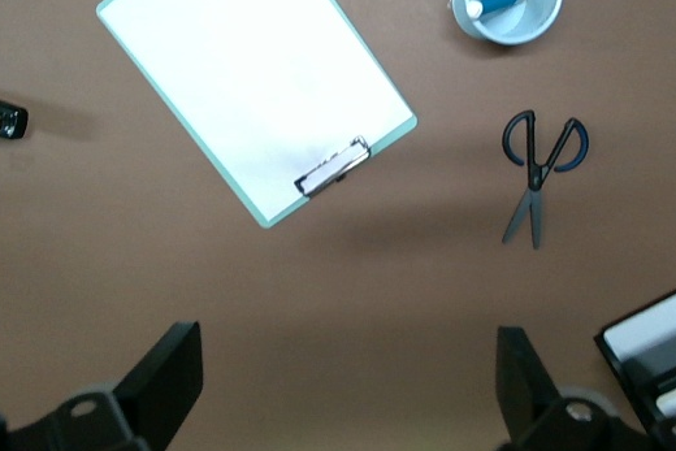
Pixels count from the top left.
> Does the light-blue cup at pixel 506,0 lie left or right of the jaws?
right
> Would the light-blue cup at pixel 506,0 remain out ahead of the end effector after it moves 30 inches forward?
No.
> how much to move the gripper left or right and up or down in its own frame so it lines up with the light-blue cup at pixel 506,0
Right 5.3 inches / up 6.9 inches.
